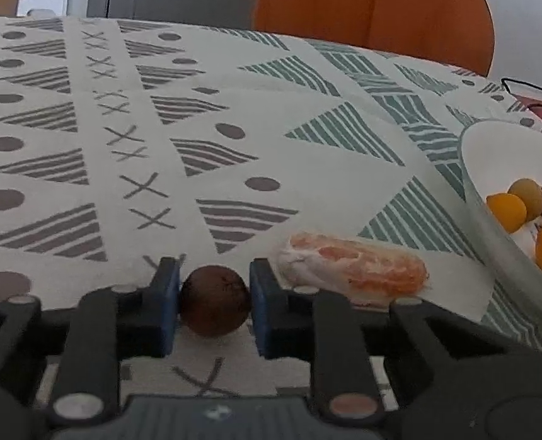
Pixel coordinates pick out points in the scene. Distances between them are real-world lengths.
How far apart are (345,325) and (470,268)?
0.167 m

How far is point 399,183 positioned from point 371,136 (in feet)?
0.165

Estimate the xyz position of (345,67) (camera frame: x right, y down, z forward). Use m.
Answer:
(0.067, -0.133, 0.394)

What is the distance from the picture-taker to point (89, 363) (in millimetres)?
71

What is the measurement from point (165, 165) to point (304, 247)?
79mm

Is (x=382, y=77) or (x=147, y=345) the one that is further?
(x=382, y=77)

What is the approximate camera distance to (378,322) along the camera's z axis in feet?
0.338

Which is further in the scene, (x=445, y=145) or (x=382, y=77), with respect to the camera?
(x=382, y=77)

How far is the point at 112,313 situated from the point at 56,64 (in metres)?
0.244

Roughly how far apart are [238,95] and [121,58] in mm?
88

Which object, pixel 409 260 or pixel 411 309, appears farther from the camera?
pixel 409 260

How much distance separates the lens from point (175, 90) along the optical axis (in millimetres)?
280

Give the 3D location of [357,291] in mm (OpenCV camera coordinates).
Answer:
(35, 29, 187)

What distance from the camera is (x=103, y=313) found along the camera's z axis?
0.289 ft

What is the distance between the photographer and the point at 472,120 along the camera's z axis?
387 mm

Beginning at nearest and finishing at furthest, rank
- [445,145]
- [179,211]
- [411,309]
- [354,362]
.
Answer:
[354,362] < [411,309] < [179,211] < [445,145]

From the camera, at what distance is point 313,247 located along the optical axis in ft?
0.638

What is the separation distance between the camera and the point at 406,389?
8.6 cm

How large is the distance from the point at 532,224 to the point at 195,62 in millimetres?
260

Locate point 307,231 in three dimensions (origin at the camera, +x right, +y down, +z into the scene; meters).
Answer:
(0.017, 0.005, 0.216)

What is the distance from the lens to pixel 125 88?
10.66 inches

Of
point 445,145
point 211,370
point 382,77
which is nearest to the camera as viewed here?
point 211,370

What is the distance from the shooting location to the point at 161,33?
0.348 metres
